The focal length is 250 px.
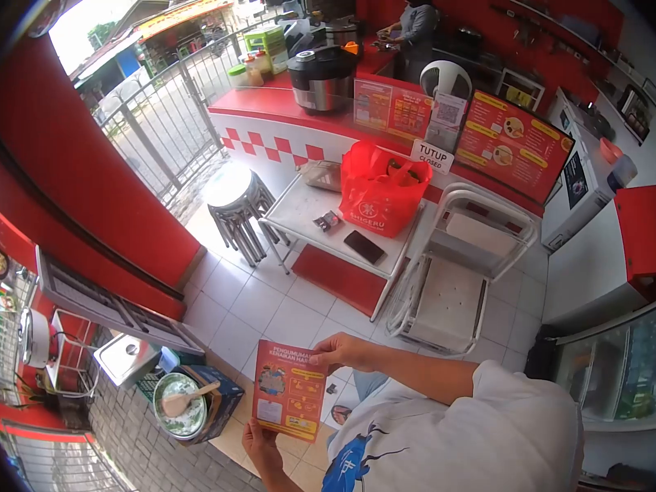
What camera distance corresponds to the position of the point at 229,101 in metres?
1.78

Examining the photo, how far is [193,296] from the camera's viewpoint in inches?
66.80

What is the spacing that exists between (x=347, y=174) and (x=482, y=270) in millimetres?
802

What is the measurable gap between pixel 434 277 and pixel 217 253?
61.47 inches

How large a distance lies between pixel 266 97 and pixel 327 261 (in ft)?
4.53

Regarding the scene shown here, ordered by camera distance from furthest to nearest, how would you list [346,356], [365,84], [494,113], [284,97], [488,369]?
[284,97] → [365,84] → [494,113] → [346,356] → [488,369]

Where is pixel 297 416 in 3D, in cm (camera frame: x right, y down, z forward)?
(-6.4, 33.7, 41.5)

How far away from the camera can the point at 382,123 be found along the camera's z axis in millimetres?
922

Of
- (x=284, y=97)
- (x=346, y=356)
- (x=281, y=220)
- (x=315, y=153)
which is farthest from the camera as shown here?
(x=284, y=97)

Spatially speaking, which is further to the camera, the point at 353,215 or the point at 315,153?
the point at 315,153

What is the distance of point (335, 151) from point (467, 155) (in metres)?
0.60

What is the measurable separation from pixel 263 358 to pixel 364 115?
3.038 ft

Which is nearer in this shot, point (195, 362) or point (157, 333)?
point (157, 333)

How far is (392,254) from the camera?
3.137 ft

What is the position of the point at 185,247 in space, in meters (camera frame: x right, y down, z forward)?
(-1.014, 0.001, 1.590)

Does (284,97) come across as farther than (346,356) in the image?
Yes

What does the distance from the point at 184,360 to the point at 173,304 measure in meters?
0.48

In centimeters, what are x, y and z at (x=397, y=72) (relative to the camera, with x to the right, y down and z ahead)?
(63.6, -164.9, 190.6)

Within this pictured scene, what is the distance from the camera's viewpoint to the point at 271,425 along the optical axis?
415mm

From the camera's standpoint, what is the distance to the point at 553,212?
1348mm

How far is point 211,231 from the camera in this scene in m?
2.02

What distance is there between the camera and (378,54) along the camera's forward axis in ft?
5.83

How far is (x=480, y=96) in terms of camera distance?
2.032ft
